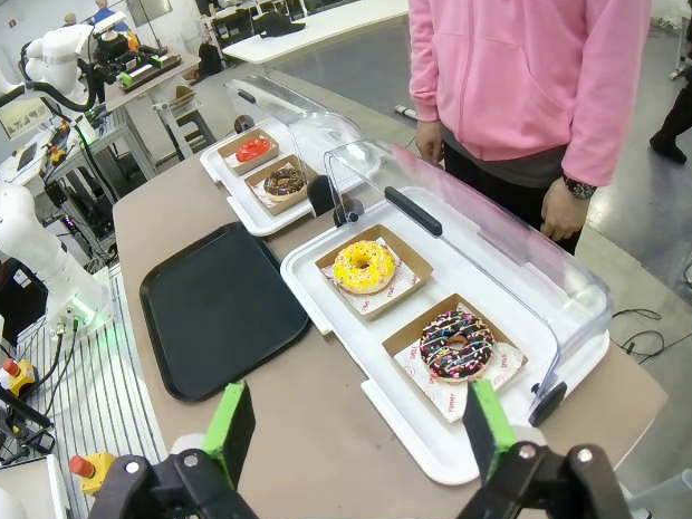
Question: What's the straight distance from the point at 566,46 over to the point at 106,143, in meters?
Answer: 1.997 meters.

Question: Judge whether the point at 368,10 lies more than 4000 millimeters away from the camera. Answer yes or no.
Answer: No.

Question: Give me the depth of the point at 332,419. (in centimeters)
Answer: 48.9 centimeters.

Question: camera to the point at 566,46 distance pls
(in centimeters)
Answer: 45.1 centimeters.

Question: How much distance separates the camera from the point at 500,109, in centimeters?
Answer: 58.4 centimeters.

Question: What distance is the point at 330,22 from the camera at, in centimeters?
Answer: 178.2 centimeters.

